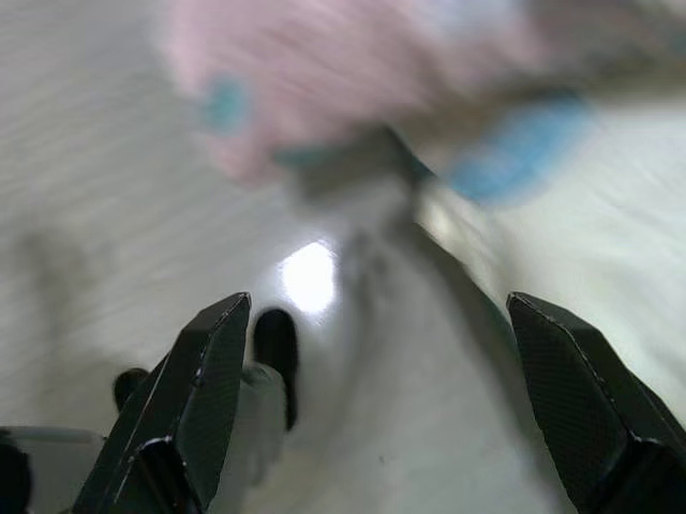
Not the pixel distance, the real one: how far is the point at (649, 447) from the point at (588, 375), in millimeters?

14 millimeters

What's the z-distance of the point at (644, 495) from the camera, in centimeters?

6.9 centimeters

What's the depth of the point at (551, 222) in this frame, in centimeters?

19.9 centimeters

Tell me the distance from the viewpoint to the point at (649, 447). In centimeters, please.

6.6 centimeters

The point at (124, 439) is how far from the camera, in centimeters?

6.8 centimeters

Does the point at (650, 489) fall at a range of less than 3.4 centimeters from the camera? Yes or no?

no

